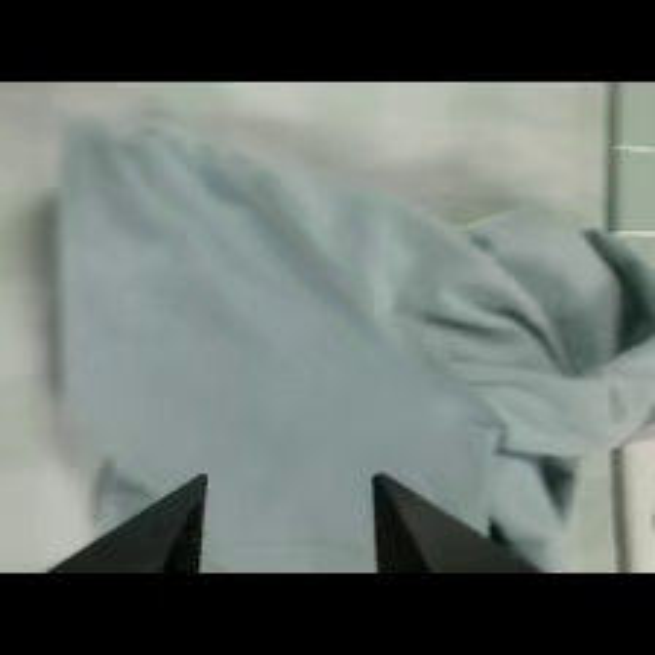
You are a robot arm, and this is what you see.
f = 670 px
How far does the camera sit from the spot at 127,349?
a: 16.2 cm
b: 5.0 cm
c: 29.3 cm
d: 9.0 cm
Answer: c
How far does the camera sit from the spot at 285,516?
a: 49.2 cm
b: 30.6 cm
c: 127.1 cm
d: 79.1 cm
Answer: b
How far does the camera sit from the spot at 372,434?
a: 17.7 cm
b: 31.9 cm
c: 9.8 cm
Answer: b
How far does the camera sit from the spot at 77,279?
a: 3.3 cm
b: 28.8 cm
c: 6.8 cm
d: 14.0 cm
Answer: b
How far does the camera sit from the spot at 545,150?
a: 38.2 cm
b: 25.8 cm
Answer: a
